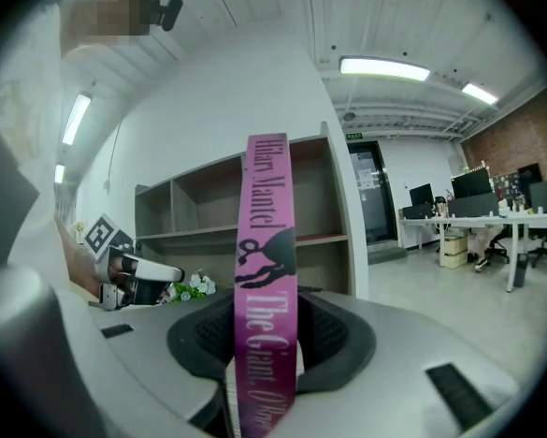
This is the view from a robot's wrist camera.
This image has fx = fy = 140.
The distance from the camera to pixel <177, 231> is 45.9 centimeters.
Pixel <143, 270> has a depth from the camera of 16.4 centimeters.
The z-distance from the camera to pixel <251, 170> is 10.1 centimeters.
The 3D distance between pixel <177, 231> and pixel <246, 118> comes to 55.6 centimeters.
